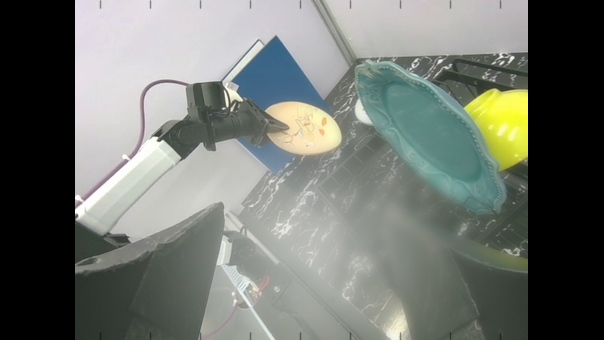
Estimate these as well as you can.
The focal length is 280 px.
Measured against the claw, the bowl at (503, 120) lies right.
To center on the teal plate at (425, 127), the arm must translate right.
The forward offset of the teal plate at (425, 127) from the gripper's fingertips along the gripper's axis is 149 millimeters.
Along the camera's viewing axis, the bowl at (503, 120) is 268 millimeters out.
